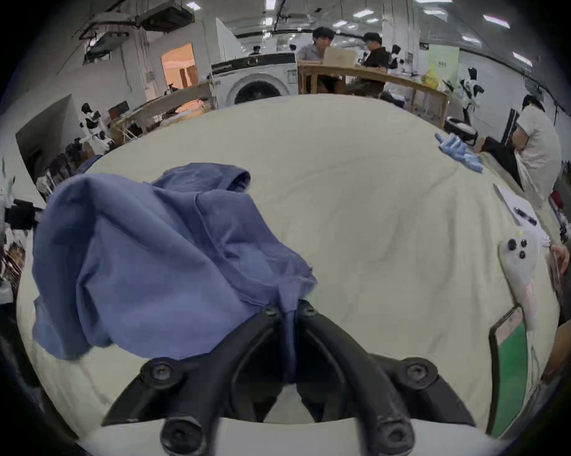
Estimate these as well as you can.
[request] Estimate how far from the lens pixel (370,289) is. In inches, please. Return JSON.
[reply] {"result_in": 4.7}
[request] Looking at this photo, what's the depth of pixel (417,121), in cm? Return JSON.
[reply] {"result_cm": 43.0}
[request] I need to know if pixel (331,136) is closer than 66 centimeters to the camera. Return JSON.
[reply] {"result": true}
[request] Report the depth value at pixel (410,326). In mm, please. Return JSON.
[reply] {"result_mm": 95}
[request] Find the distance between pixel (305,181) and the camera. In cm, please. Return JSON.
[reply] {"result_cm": 20.7}
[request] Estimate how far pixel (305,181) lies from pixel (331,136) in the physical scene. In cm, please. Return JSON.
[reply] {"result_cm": 16.5}
